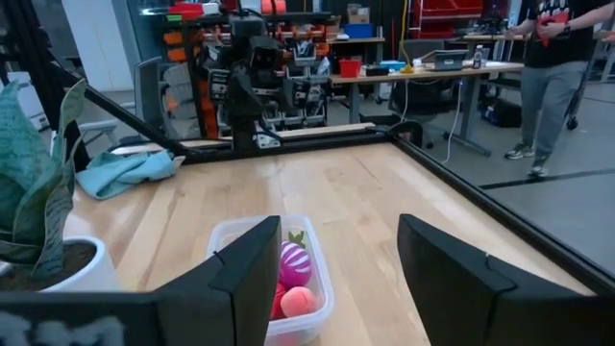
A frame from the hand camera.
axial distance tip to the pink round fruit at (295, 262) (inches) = 7.0
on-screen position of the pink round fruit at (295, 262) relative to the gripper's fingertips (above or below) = below
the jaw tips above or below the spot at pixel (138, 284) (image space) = above
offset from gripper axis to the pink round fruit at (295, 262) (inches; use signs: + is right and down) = -0.9, 5.7
